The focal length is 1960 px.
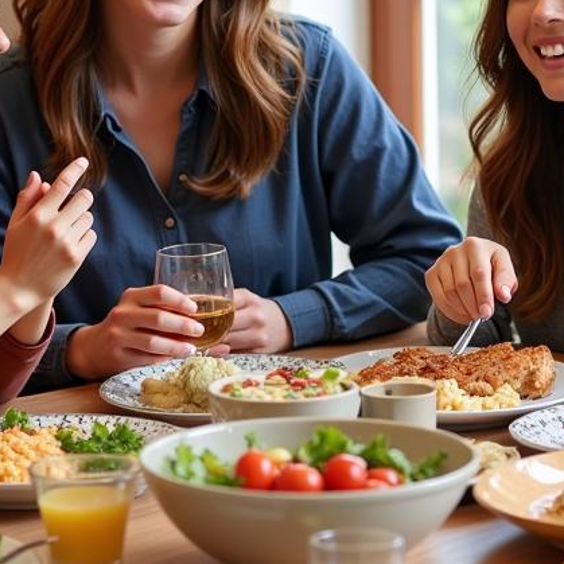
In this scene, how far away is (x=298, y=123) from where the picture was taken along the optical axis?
3047 mm

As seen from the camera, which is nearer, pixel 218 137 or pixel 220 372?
pixel 220 372

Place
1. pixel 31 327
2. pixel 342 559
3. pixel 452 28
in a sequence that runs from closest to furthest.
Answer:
pixel 342 559 → pixel 31 327 → pixel 452 28

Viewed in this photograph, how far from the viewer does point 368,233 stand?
3.07 m

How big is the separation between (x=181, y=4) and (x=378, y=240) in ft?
1.57

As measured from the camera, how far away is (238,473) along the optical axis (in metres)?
1.75

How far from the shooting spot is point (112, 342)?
2.55m

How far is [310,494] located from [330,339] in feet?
3.76

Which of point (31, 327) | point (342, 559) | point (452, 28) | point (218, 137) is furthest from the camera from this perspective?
point (452, 28)

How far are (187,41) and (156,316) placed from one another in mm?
704

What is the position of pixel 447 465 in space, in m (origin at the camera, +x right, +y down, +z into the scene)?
(0.15, 0.17, 1.82)

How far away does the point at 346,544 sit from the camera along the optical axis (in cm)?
161

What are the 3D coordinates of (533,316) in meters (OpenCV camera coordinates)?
(0.35, 0.05, 2.74)

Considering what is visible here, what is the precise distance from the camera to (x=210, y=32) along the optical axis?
3.04 meters

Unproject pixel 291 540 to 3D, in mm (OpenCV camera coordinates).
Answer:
(8, 222, 1694)

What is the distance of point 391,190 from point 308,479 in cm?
140

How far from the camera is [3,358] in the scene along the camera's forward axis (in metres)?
2.54

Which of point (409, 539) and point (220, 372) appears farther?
point (220, 372)

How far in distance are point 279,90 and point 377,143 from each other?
7.0 inches

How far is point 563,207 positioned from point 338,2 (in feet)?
6.43

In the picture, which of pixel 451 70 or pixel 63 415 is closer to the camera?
pixel 63 415

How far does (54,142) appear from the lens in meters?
2.94

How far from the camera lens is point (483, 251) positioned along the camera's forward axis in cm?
253
